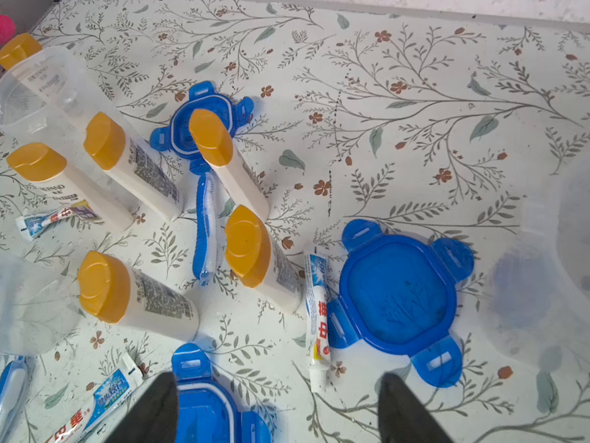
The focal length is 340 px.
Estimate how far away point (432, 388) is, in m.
0.243
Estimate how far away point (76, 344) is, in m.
0.326
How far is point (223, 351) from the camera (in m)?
0.290
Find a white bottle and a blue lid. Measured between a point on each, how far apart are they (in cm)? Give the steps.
White bottle: pixel (37, 163), depth ≈ 27.0 cm
Blue lid: pixel (392, 308), depth ≈ 27.0 cm
Offset across the image ≈ 29.9 cm
Depth offset = 27.0 - 27.0 = 0.0 cm
Total distance = sqrt(offset across the image^2 + depth offset^2) = sqrt(29.9^2 + 0.0^2) = 29.9 cm
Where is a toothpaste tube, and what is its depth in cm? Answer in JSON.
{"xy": [112, 394], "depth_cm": 28.9}
